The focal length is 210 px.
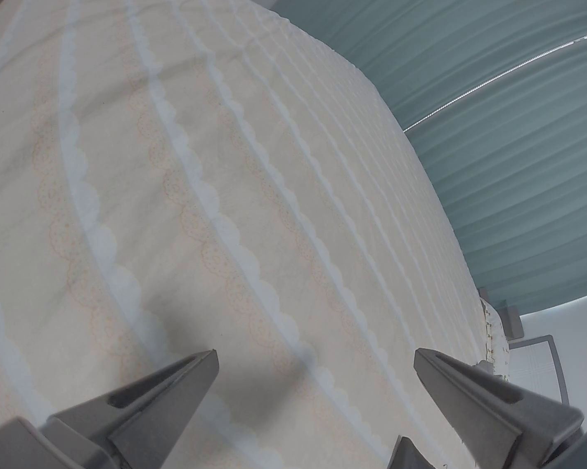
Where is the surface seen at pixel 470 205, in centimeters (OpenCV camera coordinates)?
(117.7, -21.8, 115.1)

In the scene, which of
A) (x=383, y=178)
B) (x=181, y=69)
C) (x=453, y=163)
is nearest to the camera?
(x=181, y=69)

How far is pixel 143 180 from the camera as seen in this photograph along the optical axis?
4.93 inches

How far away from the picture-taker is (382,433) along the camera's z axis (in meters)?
0.163

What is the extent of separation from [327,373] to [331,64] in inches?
30.58

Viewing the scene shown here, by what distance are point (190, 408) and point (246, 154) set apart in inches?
7.51

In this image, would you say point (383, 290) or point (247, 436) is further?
point (383, 290)

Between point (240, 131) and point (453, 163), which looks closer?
point (240, 131)

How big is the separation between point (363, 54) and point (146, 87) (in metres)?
1.683

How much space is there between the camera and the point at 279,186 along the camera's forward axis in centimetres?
20.5

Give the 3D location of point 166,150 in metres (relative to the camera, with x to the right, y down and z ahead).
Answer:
(-0.094, -0.062, 0.143)

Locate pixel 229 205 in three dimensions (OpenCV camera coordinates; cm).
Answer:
(-4.9, -2.2, 16.2)

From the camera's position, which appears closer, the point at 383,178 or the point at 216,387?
the point at 216,387

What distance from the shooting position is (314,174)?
25.2 cm

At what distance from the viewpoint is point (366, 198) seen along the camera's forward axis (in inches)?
12.56

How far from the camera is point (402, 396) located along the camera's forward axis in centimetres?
20.5

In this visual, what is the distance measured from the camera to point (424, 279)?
382mm

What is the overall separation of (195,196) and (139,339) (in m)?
0.097

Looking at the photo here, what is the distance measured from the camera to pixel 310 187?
0.236m

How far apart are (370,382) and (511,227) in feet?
5.283

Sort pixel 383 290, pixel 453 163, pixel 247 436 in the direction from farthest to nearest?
1. pixel 453 163
2. pixel 383 290
3. pixel 247 436

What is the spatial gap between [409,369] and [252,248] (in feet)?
0.878

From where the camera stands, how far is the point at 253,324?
13.8cm
